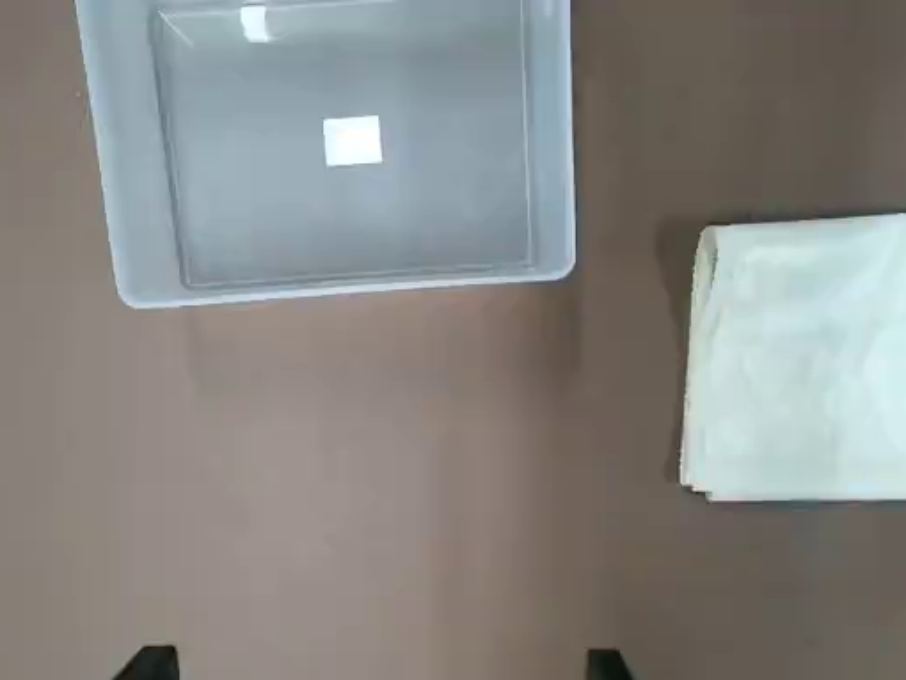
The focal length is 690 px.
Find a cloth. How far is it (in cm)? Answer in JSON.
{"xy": [837, 377], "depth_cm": 57.4}
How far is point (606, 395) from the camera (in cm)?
59.6
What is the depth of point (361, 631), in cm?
63.6
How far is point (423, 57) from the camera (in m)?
0.551
